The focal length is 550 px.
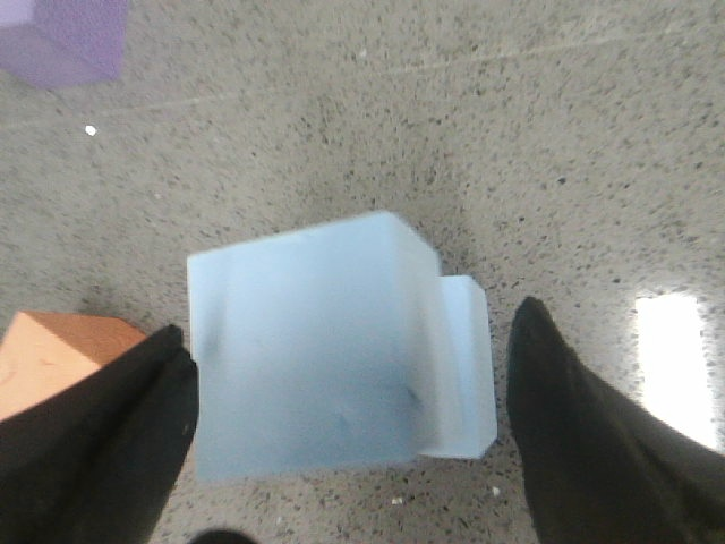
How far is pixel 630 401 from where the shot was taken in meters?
0.08

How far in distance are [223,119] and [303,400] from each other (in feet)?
0.68

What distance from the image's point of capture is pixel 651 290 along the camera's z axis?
8.70 inches

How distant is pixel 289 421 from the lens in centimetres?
13.2

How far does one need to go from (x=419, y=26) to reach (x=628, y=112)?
0.348 feet

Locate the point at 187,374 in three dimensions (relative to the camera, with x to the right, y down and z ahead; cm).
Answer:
(-3.3, 2.4, 10.5)

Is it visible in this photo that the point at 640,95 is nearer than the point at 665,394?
No

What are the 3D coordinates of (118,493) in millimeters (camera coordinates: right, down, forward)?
(-36, 36, 81)

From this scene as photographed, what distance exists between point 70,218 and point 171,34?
0.12 meters

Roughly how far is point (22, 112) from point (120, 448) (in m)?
0.34

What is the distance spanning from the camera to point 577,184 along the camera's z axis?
0.780 feet

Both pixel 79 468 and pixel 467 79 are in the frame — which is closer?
pixel 79 468

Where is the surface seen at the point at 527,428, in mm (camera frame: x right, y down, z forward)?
(31, 34, 104)

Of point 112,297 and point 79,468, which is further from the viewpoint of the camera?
point 112,297

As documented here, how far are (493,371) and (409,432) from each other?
11.7cm

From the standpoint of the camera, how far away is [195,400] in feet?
0.36

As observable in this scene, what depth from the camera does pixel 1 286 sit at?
0.33 metres

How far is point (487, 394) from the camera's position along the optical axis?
20.4 cm

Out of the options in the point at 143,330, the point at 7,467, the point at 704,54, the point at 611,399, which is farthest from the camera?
the point at 143,330

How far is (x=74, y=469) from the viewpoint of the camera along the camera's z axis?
2.81 inches

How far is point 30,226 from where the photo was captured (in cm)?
32.7

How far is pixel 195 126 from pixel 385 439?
0.23 metres

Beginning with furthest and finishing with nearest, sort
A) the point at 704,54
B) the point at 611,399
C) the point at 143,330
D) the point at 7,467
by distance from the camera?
the point at 143,330 > the point at 704,54 > the point at 611,399 > the point at 7,467
